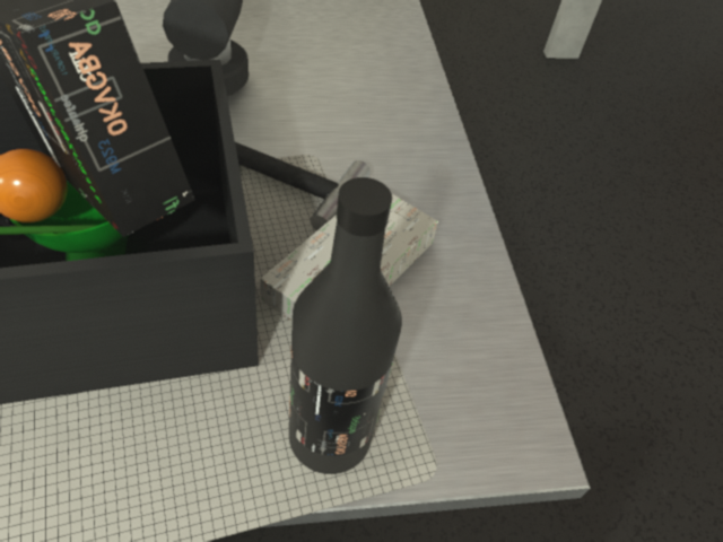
- Estimate how far from the lens the box at x=92, y=106 is. Measure in centimetres. Just the number.
= 43
- In this picture, how far from the camera is the bottle at x=343, y=338? Measure in centimetres. Just the number.
= 40
- Could you tell me how far apart the bottle at x=343, y=338 and the box at x=92, y=106 really are? Measure in centimetres. Just the number.
= 23
- Of the spot at x=276, y=246 and the spot at x=44, y=133, which has the smaller depth?
= spot at x=44, y=133
- Determine the distance from the spot at x=32, y=296 to the spot at x=104, y=521. Measure in centimetres. Just the number.
= 19
